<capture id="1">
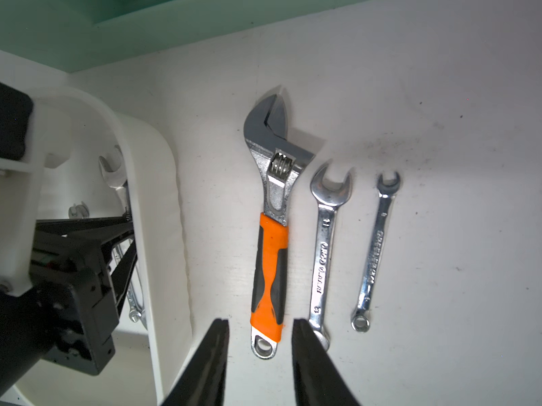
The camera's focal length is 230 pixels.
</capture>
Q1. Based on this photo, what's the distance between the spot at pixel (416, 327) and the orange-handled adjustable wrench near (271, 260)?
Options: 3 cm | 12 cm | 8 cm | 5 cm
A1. 12 cm

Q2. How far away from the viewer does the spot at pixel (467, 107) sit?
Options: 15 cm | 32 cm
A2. 15 cm

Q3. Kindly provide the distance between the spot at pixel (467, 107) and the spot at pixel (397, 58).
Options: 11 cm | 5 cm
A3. 5 cm

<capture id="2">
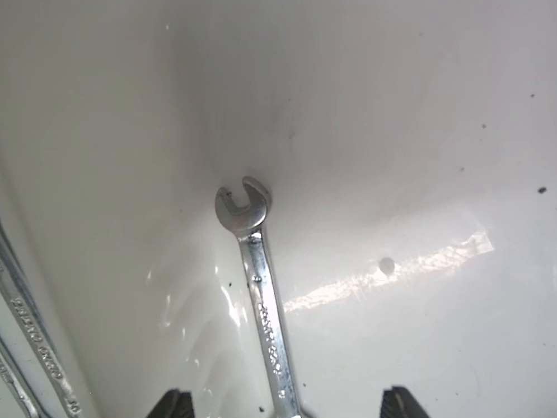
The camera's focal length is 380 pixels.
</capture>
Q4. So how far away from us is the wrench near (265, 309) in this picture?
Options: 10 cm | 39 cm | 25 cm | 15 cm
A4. 15 cm

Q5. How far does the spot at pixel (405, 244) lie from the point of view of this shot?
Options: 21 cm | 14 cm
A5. 14 cm

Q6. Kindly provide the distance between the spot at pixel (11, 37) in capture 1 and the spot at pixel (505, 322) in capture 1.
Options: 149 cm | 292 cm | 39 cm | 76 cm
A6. 39 cm

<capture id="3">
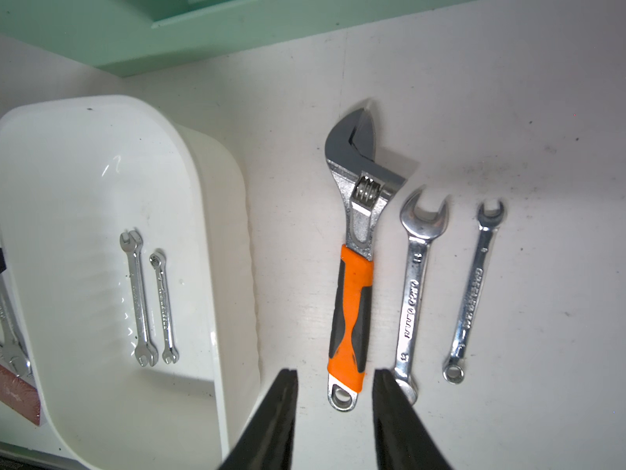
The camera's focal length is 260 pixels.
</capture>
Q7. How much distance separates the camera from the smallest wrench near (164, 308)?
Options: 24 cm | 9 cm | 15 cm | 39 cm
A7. 24 cm

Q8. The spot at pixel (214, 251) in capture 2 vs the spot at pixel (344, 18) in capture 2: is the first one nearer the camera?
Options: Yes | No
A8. No

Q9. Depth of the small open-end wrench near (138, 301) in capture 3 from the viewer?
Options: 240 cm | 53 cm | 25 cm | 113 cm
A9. 25 cm

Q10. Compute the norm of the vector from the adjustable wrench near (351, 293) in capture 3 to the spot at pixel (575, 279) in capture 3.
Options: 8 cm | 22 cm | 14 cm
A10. 14 cm

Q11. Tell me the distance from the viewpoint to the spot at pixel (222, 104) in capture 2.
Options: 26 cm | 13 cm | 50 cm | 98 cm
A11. 13 cm

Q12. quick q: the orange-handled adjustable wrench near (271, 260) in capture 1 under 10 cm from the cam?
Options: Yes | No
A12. No

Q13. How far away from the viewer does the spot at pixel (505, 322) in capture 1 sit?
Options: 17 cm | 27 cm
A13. 17 cm

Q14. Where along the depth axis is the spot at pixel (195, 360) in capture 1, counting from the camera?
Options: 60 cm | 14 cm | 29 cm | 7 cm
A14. 7 cm

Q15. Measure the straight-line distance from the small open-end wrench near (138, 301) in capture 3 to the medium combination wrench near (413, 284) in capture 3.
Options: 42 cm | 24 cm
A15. 24 cm

